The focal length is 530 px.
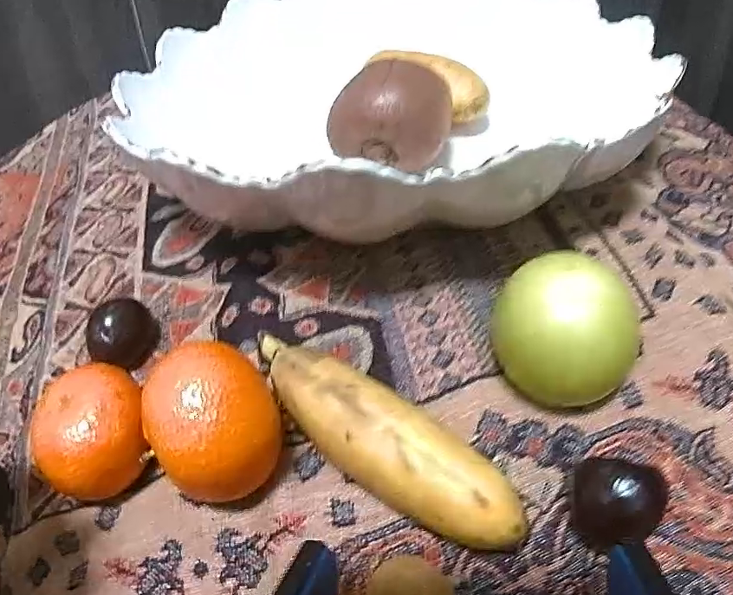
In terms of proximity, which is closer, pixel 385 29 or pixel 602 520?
pixel 602 520

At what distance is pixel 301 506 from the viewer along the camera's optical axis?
0.149 metres

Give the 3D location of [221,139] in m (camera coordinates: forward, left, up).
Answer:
(0.284, 0.083, 0.090)

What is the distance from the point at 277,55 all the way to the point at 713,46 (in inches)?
12.97

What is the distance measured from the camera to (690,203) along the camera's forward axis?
22.7cm

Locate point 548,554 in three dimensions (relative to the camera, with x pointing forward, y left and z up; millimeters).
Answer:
(130, -49, -71)

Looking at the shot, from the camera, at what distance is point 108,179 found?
30.6 cm

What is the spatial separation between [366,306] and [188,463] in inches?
3.74

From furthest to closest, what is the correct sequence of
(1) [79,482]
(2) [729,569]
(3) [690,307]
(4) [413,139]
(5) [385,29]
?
(5) [385,29]
(4) [413,139]
(3) [690,307]
(1) [79,482]
(2) [729,569]

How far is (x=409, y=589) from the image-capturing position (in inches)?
4.54

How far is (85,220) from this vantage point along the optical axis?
11.05 inches

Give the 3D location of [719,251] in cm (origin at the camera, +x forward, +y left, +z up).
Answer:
(20.5, -15.7, 2.8)

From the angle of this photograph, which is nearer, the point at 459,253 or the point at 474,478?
the point at 474,478

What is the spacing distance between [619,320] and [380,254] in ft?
0.355

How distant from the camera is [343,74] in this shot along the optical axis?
332 millimetres

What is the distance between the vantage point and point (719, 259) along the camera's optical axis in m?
0.202

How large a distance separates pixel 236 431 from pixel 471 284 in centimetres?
11.1

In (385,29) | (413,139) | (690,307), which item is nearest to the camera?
(690,307)

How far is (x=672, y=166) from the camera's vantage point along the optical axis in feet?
0.793

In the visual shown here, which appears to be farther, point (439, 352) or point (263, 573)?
point (439, 352)

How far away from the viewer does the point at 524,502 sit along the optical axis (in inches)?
5.58

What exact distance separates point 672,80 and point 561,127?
0.237 feet

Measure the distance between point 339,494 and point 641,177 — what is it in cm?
21.1
